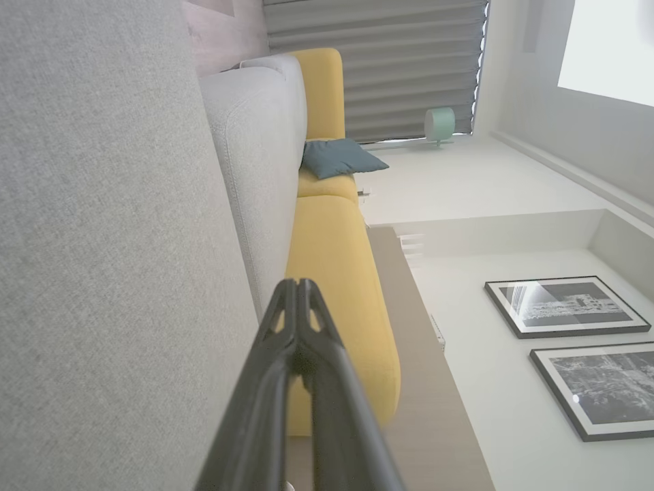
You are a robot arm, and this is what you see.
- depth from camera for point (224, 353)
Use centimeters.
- 34.2 centimeters
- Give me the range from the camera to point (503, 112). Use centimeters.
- 367.3 centimeters
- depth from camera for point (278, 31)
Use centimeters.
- 325.6 centimeters
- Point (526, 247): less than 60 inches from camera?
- No
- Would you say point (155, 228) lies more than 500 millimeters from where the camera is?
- No
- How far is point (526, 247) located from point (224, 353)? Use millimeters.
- 2360 millimeters
